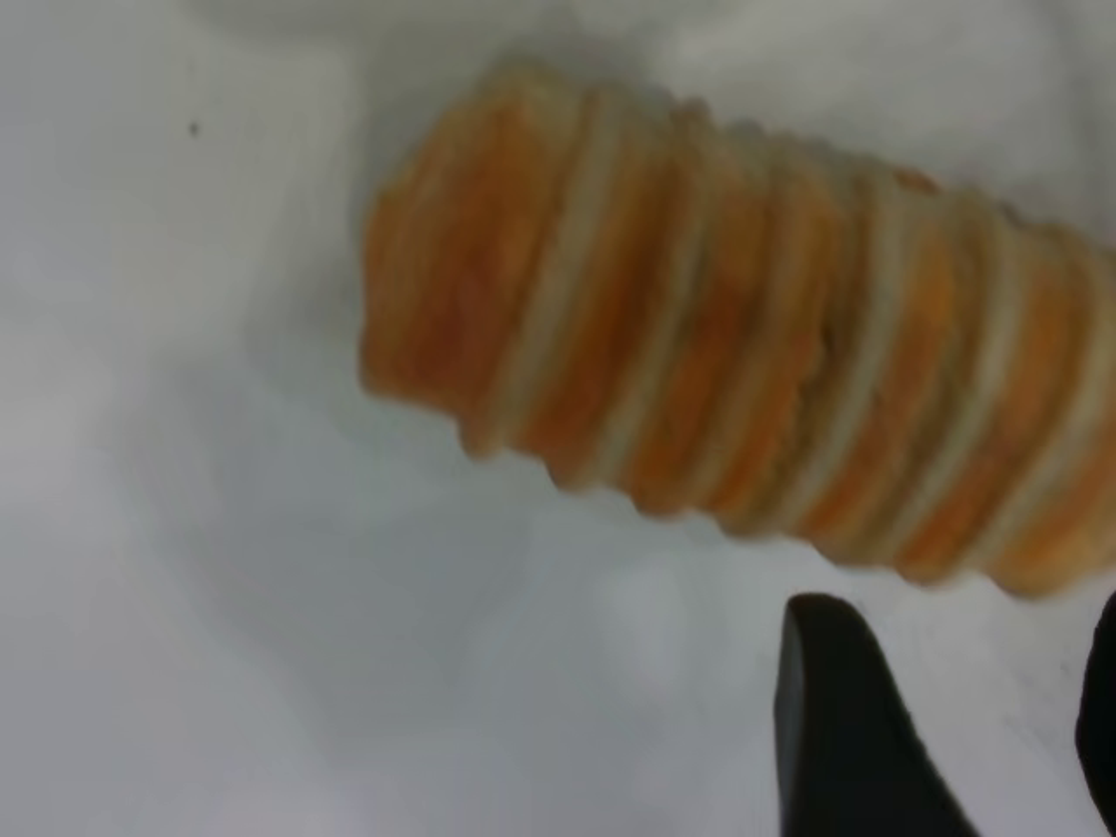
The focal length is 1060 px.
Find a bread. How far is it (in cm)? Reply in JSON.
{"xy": [752, 349], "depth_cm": 16.0}
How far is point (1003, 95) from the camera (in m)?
0.198
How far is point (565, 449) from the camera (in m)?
0.168
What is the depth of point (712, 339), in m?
0.159
